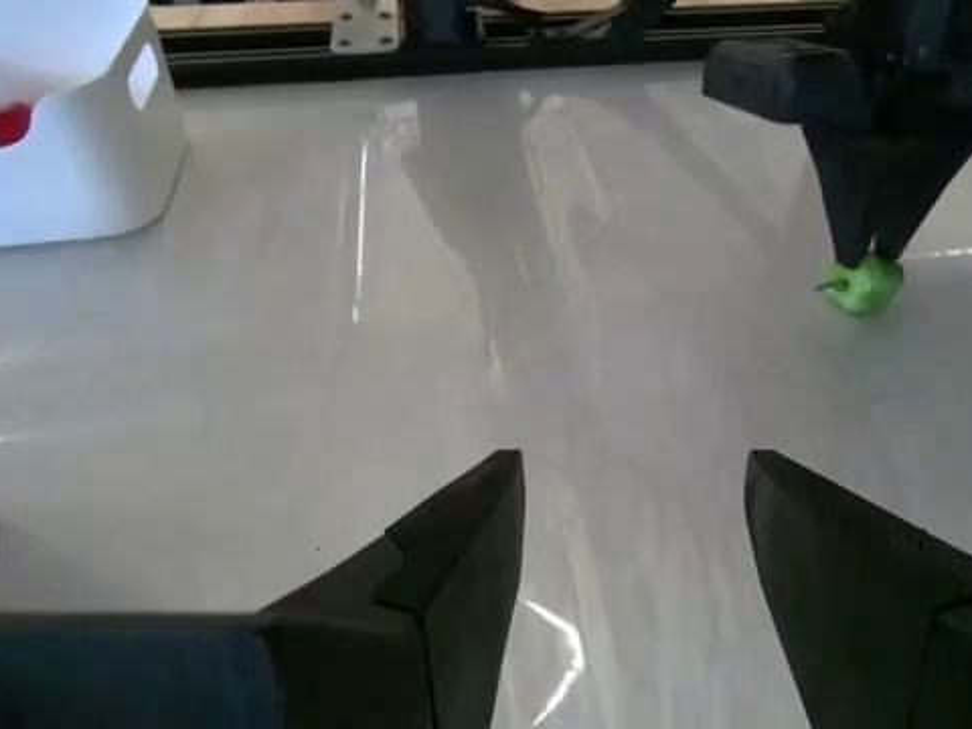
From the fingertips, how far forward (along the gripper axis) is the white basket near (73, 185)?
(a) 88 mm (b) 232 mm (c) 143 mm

b

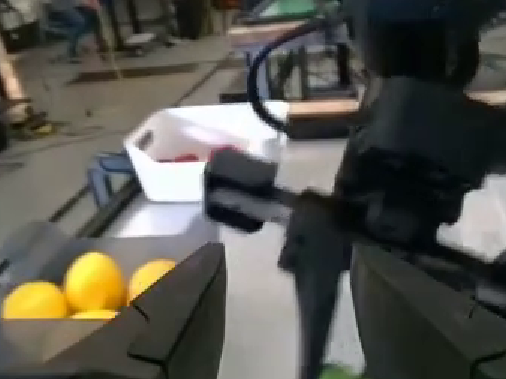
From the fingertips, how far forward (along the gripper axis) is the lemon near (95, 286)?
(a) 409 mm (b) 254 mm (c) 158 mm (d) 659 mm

b

